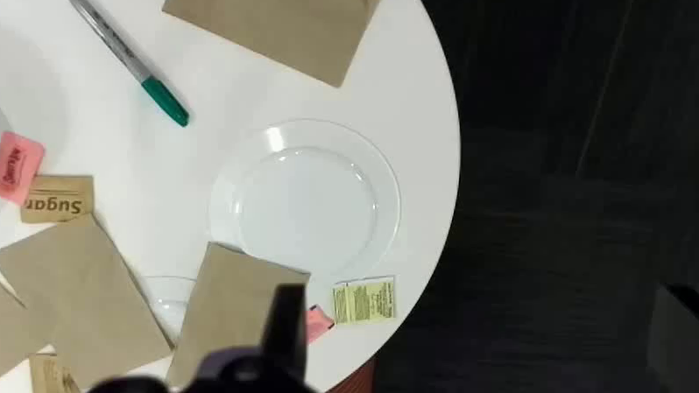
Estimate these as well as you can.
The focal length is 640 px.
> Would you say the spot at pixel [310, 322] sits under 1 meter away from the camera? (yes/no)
Yes.
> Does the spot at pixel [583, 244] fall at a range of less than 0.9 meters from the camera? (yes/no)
No.
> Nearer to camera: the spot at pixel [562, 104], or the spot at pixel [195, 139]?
The spot at pixel [195, 139].
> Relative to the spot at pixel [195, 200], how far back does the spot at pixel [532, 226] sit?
0.968 meters.
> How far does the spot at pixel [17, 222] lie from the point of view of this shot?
0.593 meters.
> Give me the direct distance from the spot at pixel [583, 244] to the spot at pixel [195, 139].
1.273 meters.
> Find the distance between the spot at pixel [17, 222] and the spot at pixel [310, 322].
0.299 meters.
